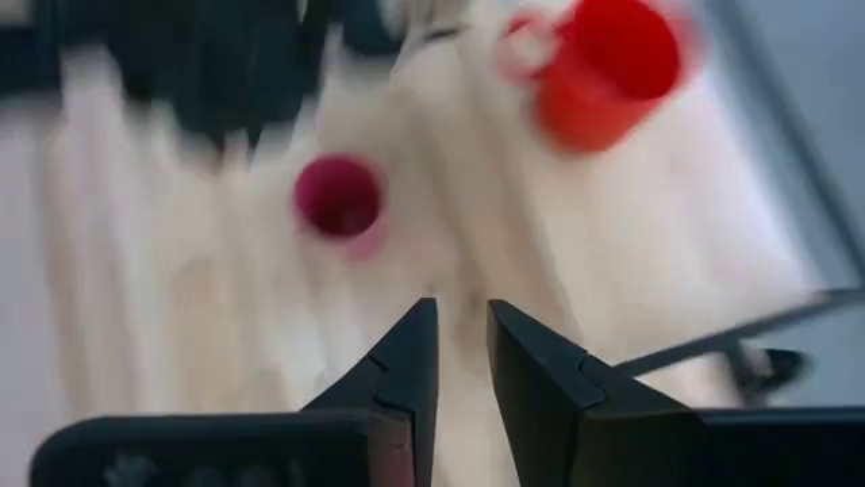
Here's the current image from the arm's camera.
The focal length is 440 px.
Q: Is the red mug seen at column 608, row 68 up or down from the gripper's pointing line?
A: Up
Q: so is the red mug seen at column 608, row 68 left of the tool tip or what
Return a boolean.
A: False
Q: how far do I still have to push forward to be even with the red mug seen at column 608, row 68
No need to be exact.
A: 26 cm
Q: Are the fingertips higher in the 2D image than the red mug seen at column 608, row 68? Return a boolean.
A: False
